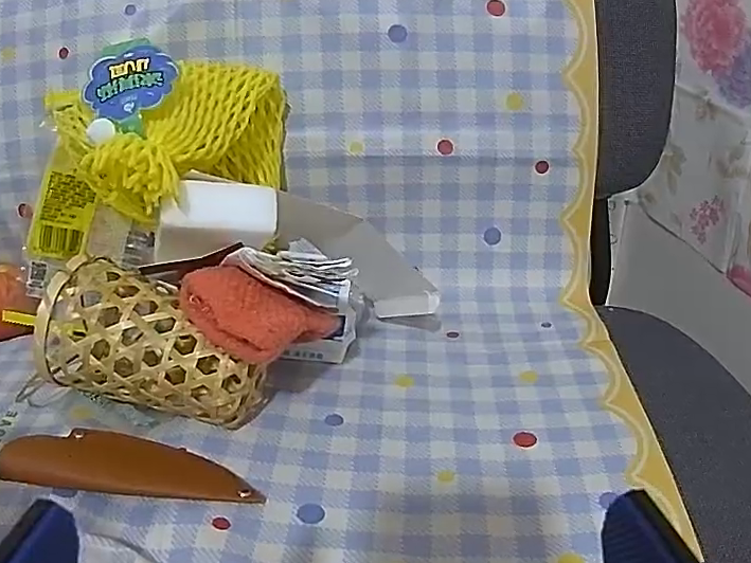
- the depth at the orange cloth (inches)?
- about 13.9 in
- How long is the orange cloth at its longest point (inches)?
- about 2.9 in
- Planning a pinch grasp: is the orange cloth narrower than the 3.6 in finger gap?
- yep
